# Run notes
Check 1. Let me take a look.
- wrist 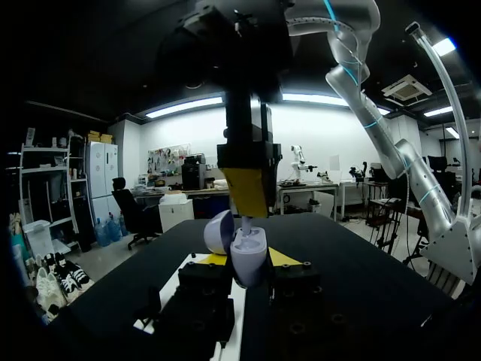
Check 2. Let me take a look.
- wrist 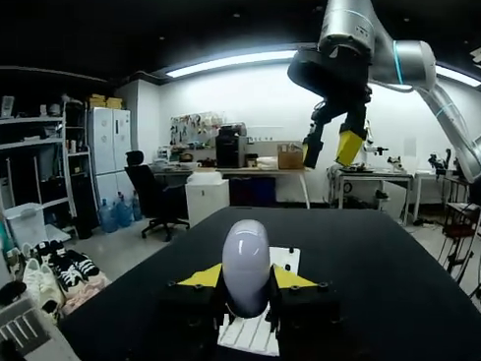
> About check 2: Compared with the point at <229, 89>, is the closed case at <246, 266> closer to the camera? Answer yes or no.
yes
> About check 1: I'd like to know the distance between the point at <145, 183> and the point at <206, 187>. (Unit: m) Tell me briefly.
Roughly 1.64 metres in a straight line.
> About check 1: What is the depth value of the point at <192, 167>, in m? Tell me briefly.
Close to 2.64 metres.
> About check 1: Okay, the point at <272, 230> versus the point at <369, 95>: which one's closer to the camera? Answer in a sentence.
That's the point at <272, 230>.
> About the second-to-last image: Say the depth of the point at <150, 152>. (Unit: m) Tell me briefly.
About 3.19 metres from the camera.
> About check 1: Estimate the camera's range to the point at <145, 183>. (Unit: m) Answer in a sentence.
Its depth is about 3.07 metres.
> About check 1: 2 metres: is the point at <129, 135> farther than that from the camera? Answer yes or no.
yes
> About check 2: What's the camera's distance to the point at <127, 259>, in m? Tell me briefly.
Roughly 1.79 metres.
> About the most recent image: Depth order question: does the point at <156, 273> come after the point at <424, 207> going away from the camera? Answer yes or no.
no
